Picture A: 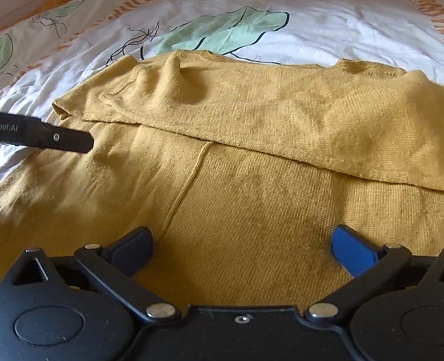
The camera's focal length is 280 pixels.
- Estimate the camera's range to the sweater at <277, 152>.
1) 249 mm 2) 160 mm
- 2
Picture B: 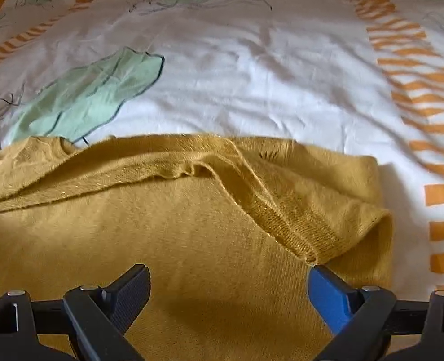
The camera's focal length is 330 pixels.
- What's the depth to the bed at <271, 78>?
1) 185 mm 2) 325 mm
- 2
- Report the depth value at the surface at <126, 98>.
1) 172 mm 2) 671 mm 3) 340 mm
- 3
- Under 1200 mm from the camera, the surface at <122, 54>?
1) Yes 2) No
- 1
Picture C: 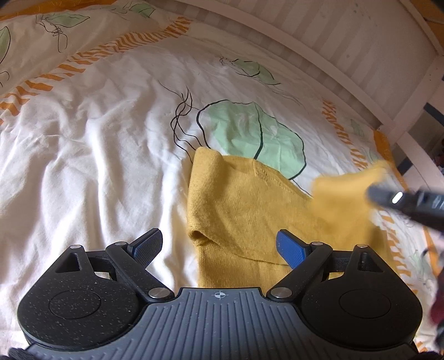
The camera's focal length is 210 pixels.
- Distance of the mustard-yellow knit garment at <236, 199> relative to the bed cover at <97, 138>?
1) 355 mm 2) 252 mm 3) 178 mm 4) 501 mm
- 3
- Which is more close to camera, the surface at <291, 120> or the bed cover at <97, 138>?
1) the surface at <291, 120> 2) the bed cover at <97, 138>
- 2
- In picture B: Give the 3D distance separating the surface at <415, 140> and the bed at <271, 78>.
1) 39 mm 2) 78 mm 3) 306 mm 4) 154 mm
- 4
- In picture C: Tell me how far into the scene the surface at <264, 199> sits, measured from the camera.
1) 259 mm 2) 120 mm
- 1
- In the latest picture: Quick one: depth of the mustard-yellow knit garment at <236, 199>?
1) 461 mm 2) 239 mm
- 2
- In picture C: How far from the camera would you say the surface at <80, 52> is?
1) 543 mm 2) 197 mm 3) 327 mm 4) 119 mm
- 3
